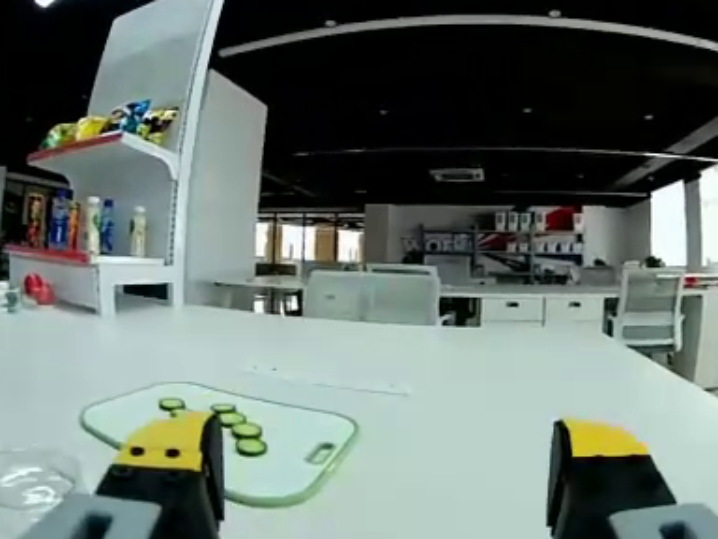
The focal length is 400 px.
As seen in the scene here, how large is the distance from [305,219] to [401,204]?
1423 mm

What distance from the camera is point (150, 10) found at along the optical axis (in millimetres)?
1374

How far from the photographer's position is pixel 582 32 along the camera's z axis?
2337mm

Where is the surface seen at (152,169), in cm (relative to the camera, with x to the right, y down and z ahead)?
(-74.3, -33.7, 123.6)

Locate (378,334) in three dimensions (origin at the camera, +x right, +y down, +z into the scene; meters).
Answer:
(0.050, 0.167, 1.009)

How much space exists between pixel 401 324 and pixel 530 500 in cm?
91.0

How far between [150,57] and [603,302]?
2.860m

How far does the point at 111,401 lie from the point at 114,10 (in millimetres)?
3481

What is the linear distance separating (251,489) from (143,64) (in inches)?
68.11

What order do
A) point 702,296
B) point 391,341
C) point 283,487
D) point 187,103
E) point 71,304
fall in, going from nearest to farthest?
1. point 283,487
2. point 391,341
3. point 71,304
4. point 187,103
5. point 702,296

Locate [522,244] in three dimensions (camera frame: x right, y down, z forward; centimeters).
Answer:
(232.4, -33.4, 526.8)

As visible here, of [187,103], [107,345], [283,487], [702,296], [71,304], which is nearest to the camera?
[283,487]

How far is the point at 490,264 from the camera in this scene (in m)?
5.391

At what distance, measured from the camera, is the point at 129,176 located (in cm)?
128.1

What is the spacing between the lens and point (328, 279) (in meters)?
1.327

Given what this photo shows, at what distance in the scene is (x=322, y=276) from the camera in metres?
1.335

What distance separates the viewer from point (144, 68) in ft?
4.425

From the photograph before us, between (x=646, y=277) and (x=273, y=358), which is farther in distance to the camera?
(x=646, y=277)

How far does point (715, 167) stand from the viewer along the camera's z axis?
3692 millimetres

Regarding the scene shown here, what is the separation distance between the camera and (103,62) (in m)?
1.451

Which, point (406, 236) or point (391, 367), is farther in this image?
point (406, 236)

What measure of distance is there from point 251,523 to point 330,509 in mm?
61

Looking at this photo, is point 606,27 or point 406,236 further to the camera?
point 406,236
